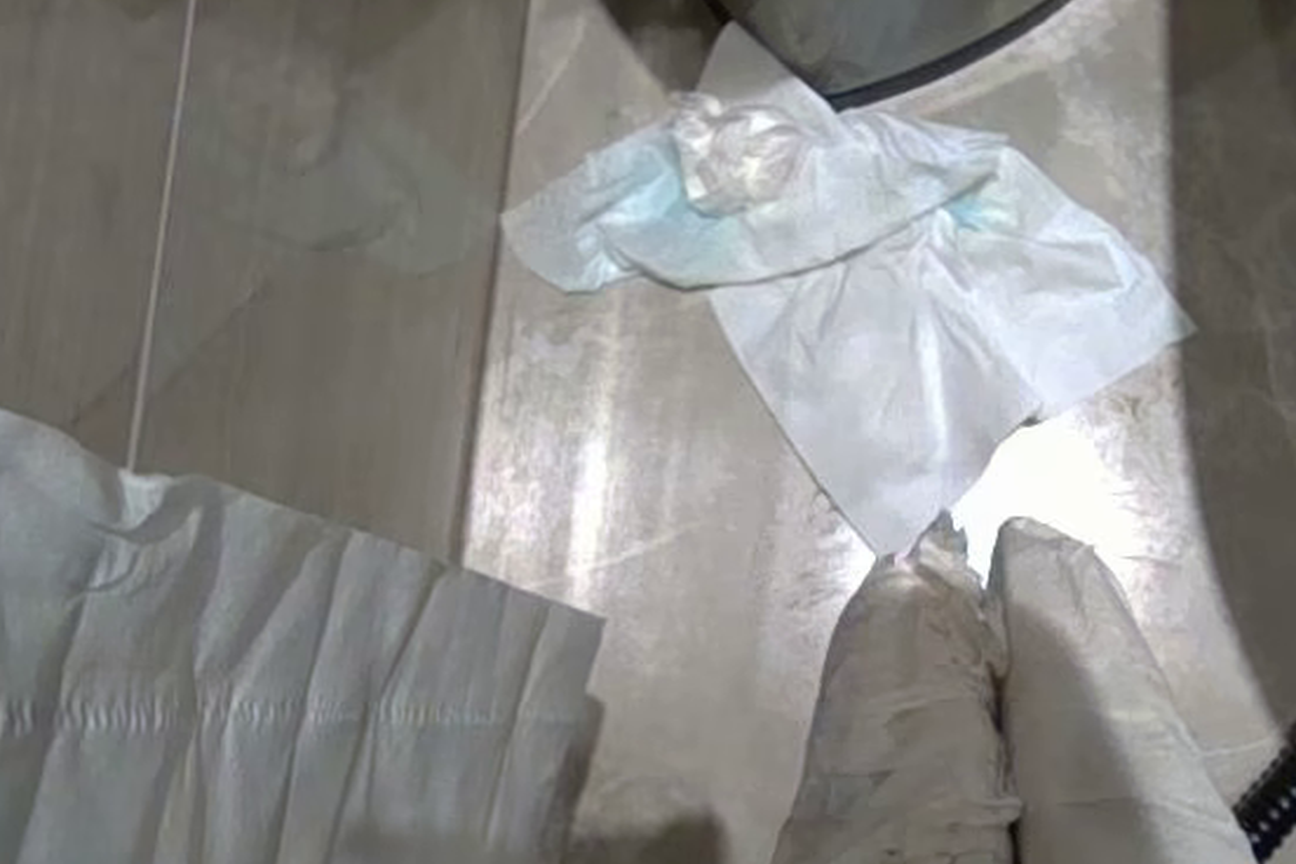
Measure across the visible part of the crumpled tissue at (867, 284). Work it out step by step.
Actual size ≈ 19.7 cm
Edges: (660, 118), (1035, 420)
Size in the image = √((1035 − 660)² + (420 − 118)²) = 481 px
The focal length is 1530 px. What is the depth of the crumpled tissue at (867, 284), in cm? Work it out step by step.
Depth = focal length × actual size / size in the image = 1530 × 19.7 / 481 = 62.7 cm
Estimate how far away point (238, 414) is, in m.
0.41
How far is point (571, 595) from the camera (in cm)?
63.0
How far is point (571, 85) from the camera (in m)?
0.64
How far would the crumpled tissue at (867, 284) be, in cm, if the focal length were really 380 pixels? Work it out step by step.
Depth = focal length × actual size / size in the image = 380 × 19.7 / 481 = 15.6 cm
